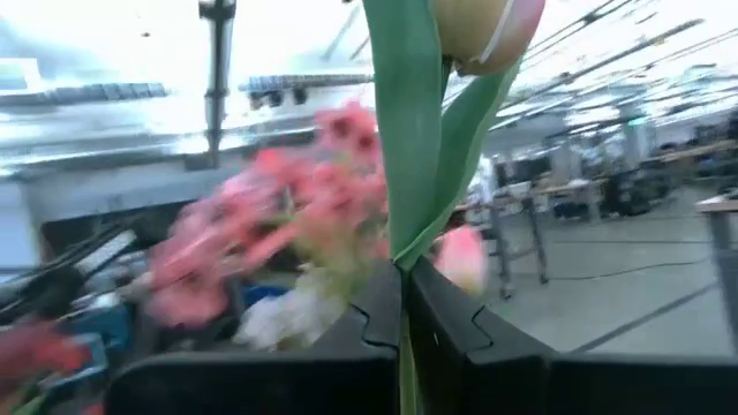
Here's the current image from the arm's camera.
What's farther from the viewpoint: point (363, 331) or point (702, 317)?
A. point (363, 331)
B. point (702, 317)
B

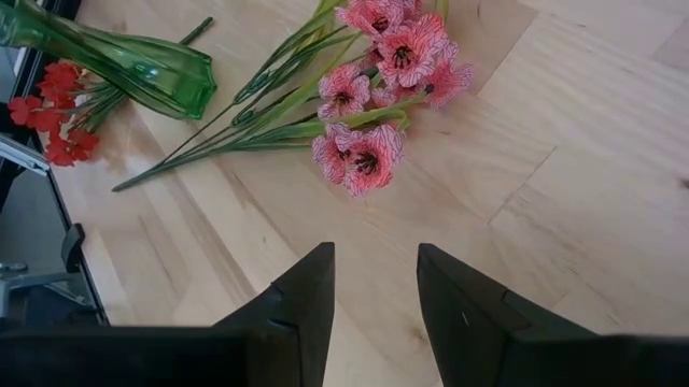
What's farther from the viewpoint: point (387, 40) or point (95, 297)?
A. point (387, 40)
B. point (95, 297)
B

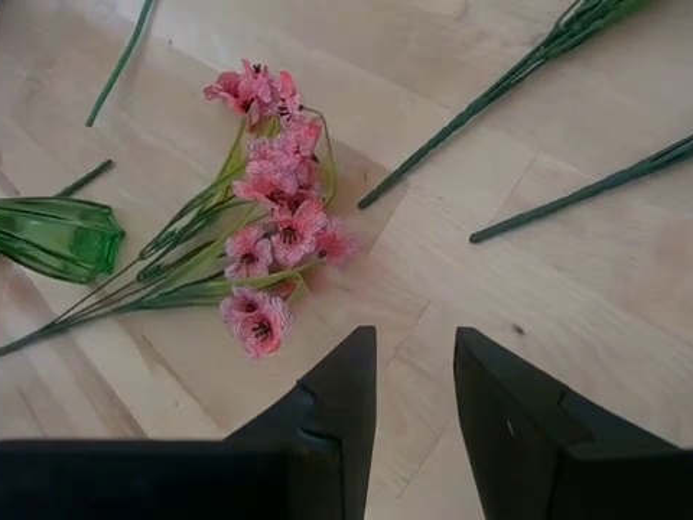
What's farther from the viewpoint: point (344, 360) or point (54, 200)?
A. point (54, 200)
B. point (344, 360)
A

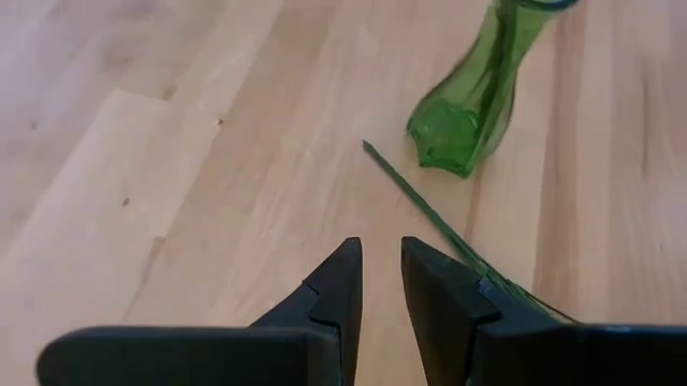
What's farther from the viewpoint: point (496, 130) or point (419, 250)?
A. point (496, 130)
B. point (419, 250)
A

